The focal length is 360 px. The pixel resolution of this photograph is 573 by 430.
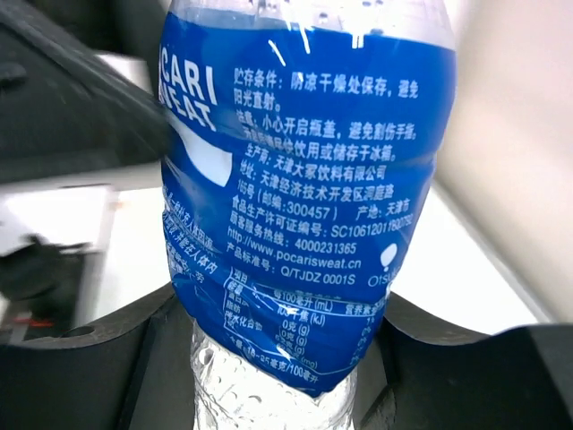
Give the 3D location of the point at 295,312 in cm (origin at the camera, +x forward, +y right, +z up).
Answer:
(7.0, 0.2, -1.9)

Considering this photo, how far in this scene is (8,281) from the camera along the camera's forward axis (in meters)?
0.433

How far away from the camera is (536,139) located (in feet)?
1.990

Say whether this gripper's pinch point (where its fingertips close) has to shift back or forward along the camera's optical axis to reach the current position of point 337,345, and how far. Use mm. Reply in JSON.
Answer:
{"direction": "back", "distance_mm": 75}

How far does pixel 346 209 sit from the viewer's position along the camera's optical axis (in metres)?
0.063

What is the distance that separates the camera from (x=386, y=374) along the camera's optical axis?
7.0 centimetres

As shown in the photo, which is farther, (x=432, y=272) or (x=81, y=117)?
(x=432, y=272)

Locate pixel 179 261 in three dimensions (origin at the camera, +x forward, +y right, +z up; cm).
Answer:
(8.2, -2.5, -1.0)

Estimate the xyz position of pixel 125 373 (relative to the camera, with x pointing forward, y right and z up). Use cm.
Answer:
(6.4, -3.0, -2.8)

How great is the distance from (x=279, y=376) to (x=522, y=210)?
0.719m

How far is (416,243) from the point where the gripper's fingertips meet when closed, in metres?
0.602

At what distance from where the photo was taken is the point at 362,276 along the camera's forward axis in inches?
2.78

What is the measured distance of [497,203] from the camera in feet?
2.313

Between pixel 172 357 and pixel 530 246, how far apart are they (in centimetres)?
72.3

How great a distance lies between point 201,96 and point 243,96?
0.010 metres

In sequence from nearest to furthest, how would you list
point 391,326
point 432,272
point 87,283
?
point 391,326 < point 87,283 < point 432,272

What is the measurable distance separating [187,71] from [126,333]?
2.09 inches

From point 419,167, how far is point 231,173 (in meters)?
0.035

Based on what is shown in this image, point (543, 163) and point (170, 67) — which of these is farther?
point (543, 163)

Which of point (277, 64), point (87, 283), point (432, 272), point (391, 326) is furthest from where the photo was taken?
point (432, 272)

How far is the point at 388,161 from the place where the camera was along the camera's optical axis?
2.40 inches

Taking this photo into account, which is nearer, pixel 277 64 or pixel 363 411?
pixel 277 64

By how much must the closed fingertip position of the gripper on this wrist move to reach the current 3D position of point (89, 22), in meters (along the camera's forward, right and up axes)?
(0.004, -0.082, 0.104)

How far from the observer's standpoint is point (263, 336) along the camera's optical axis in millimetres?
75

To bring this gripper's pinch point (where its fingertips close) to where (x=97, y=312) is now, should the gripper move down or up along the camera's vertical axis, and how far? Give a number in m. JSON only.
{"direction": "down", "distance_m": 0.128}

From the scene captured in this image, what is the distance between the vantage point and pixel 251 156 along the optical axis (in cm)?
6.3
